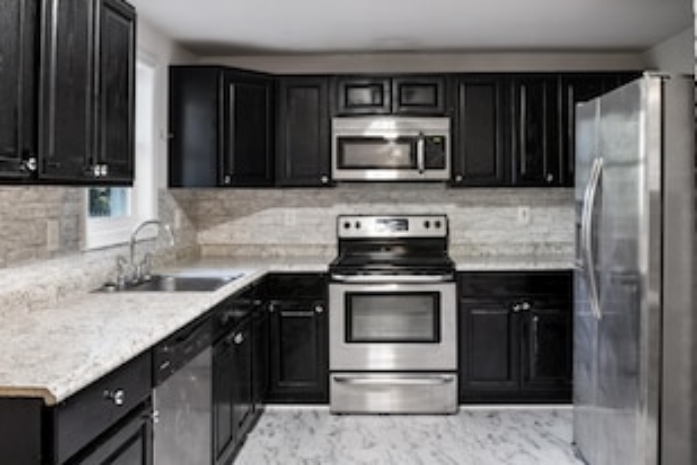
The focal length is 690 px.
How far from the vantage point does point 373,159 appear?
4572 mm

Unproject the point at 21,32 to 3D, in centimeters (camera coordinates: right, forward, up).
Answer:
(-97, 205, 59)

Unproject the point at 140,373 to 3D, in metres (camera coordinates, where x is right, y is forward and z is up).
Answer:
(-0.64, 2.18, -0.44)

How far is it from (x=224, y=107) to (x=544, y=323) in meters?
2.45

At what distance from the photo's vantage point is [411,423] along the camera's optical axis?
162 inches

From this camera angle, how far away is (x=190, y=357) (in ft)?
8.78

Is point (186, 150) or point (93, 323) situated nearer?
point (93, 323)

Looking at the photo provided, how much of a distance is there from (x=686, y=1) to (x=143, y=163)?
3.12m

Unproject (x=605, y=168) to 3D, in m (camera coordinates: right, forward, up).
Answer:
(1.10, 2.89, 0.28)

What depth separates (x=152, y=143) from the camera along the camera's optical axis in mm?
4192

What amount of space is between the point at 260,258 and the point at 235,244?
9.8 inches

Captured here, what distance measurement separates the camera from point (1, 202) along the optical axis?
103 inches

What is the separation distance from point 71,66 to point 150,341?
98cm

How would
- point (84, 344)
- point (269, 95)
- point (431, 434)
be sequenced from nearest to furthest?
point (84, 344) < point (431, 434) < point (269, 95)

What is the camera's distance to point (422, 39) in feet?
14.2

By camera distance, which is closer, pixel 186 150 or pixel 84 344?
pixel 84 344

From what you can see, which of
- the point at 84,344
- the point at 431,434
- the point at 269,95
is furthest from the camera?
the point at 269,95

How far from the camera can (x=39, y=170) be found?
2171 millimetres

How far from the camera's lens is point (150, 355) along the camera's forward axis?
2.26 meters

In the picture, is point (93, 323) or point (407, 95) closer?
point (93, 323)

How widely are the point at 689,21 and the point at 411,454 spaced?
9.50 feet

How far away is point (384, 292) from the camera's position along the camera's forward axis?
4.23 metres

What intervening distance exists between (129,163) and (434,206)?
2.51 m
